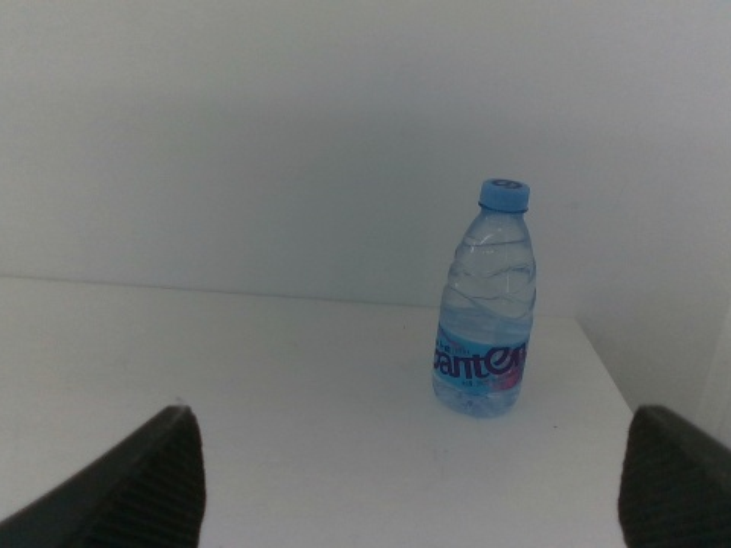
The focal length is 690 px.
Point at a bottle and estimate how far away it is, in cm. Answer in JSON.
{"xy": [491, 286], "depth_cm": 44.0}
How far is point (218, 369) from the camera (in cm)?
50.9
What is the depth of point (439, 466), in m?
0.43
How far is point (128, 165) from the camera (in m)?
0.60
